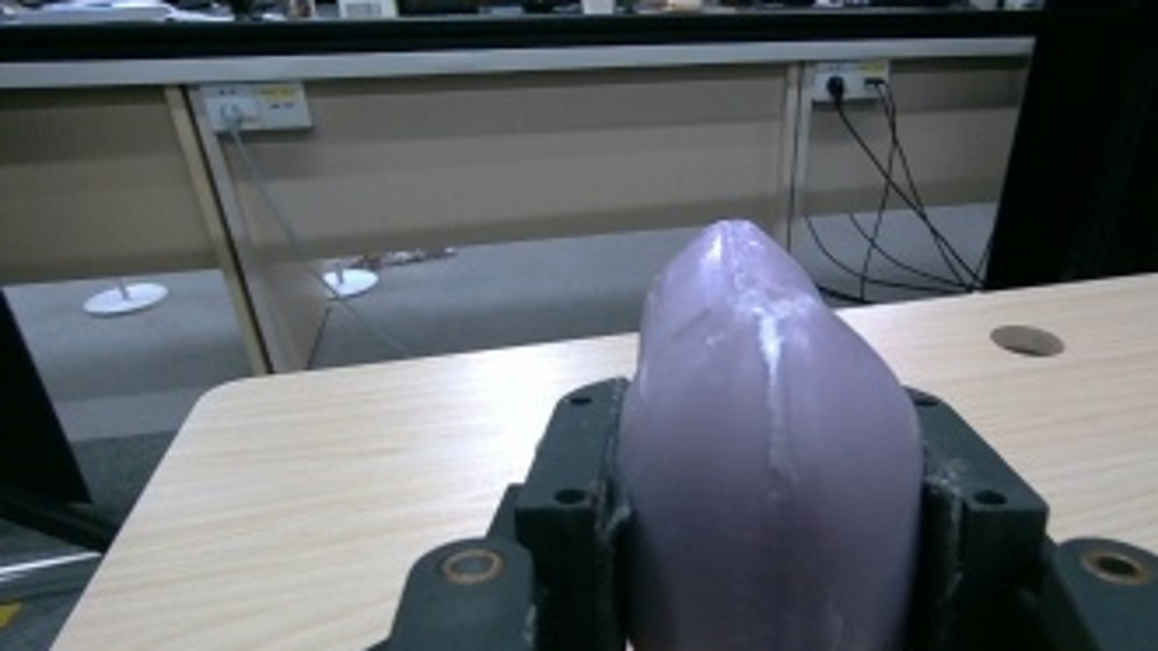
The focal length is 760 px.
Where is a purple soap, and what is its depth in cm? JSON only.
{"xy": [771, 446], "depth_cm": 7.1}
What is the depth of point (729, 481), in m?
0.07
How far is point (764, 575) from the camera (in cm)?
7.2
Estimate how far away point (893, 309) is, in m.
0.61
